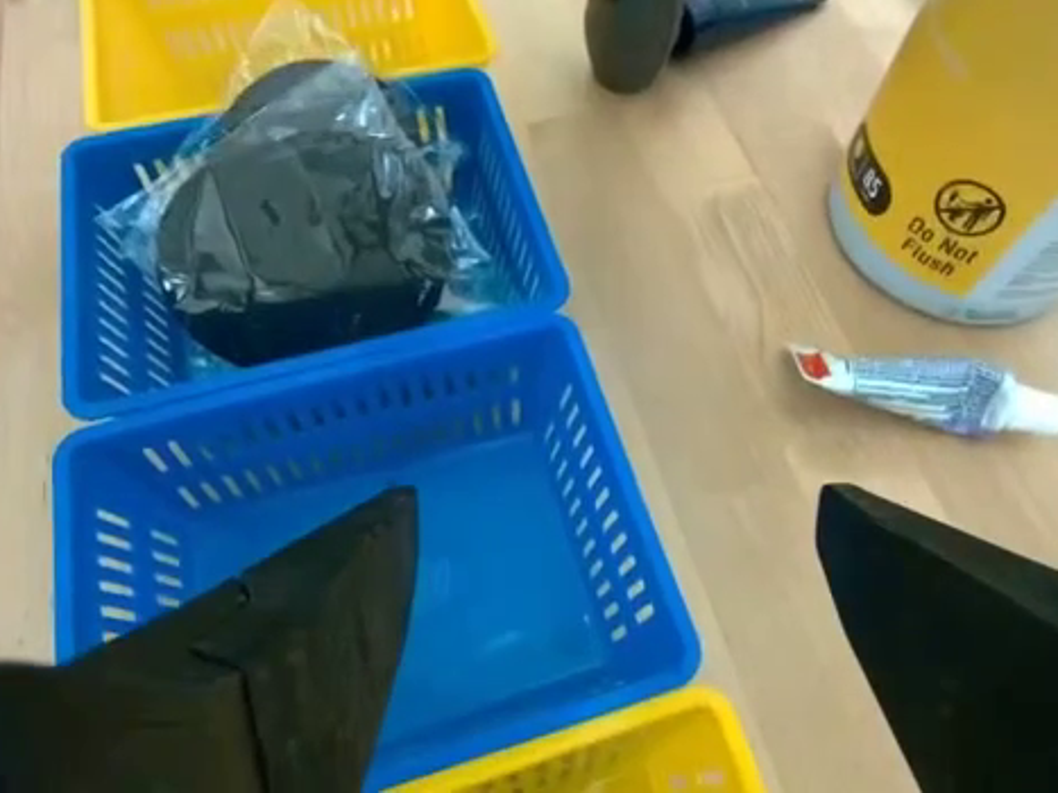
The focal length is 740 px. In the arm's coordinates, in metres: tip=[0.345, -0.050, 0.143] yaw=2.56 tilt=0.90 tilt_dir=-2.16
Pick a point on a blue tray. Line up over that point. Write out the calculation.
Blue tray: pixel (553, 635)
Spot straight below the gripper: (574, 678)
Error right in the picture ≈ -0.007 m
Error up in the picture ≈ 0.014 m
Picture right, in the arm's axes = (cos(yaw), sin(yaw)) = (cos(2.56), sin(2.56)) = (-0.836, 0.549)
Picture up, in the arm's axes = (-sin(yaw), cos(yaw)) = (-0.549, -0.836)
Move = error right * picture right + error up * picture up = -0.007 * (-0.836, 0.549) + 0.014 * (-0.549, -0.836) = (-0.002, -0.016) m
Goal = tip + move = (0.345, -0.050) + (-0.002, -0.016) = (0.343, -0.066) m
Distance to move = sqrt((-0.002)^2 + (-0.016)^2) = 0.016 m
Lined up before moving (within 0.02 m)? 0.016 < 0.02, so yes
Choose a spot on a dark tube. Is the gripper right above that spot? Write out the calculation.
Dark tube: pixel (714, 23)
Spot straight below the gripper: (574, 678)
Error right in the picture ≈ 0.073 m
Error up in the picture ≈ 0.298 m
Picture right, in the arm's axes = (cos(yaw), sin(yaw)) = (cos(2.56), sin(2.56)) = (-0.836, 0.549)
Picture up, in the arm's axes = (-sin(yaw), cos(yaw)) = (-0.549, -0.836)
Move = error right * picture right + error up * picture up = 0.073 * (-0.836, 0.549) + 0.298 * (-0.549, -0.836) = (-0.225, -0.209) m
Goal = tip + move = (0.345, -0.050) + (-0.225, -0.209) = (0.120, -0.259) m
Distance to move = sqrt((-0.225)^2 + (-0.209)^2) = 0.307 m
Lined up (within 0.02 m)? 0.307 >= 0.02, so no
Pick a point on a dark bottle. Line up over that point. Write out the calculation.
Dark bottle: pixel (619, 26)
Spot straight below the gripper: (574, 678)
Error right in the picture ≈ 0.023 m
Error up in the picture ≈ 0.260 m
Picture right, in the arm's axes = (cos(yaw), sin(yaw)) = (cos(2.56), sin(2.56)) = (-0.836, 0.549)
Picture up, in the arm's axes = (-sin(yaw), cos(yaw)) = (-0.549, -0.836)
Move = error right * picture right + error up * picture up = 0.023 * (-0.836, 0.549) + 0.260 * (-0.549, -0.836) = (-0.162, -0.205) m
Goal = tip + move = (0.345, -0.050) + (-0.162, -0.205) = (0.183, -0.255) m
Distance to move = sqrt((-0.162)^2 + (-0.205)^2) = 0.261 m
Lined up before moving (within 0.02 m)? 0.261 >= 0.02, so no
